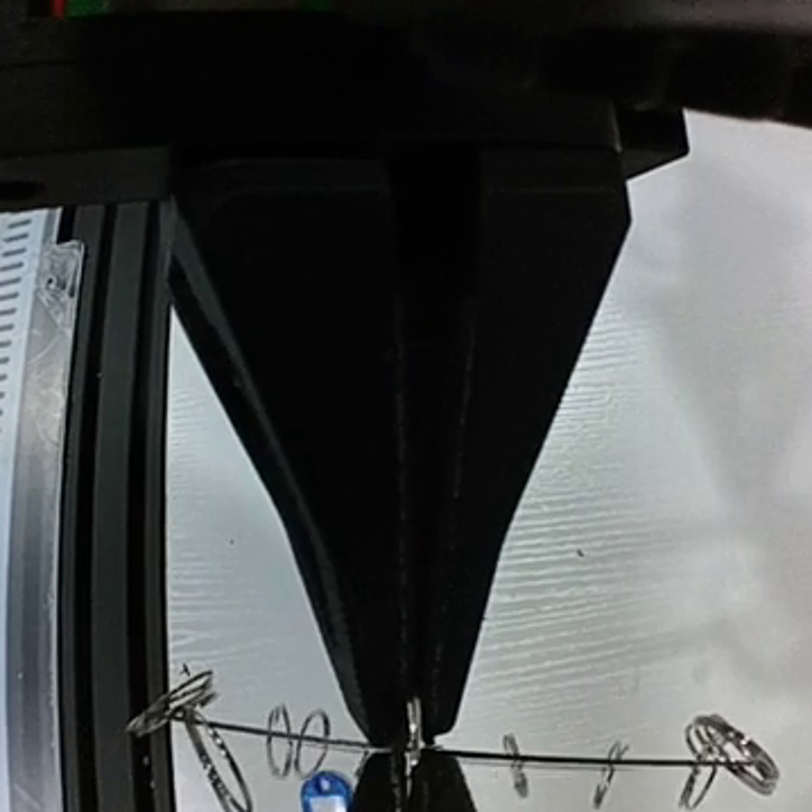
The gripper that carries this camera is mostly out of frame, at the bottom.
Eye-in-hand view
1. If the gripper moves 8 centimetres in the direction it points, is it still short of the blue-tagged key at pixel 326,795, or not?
Yes
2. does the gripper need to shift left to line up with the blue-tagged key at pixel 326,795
Yes
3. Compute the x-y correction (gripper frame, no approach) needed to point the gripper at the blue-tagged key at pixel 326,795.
3.6 centimetres left, 21.4 centimetres down
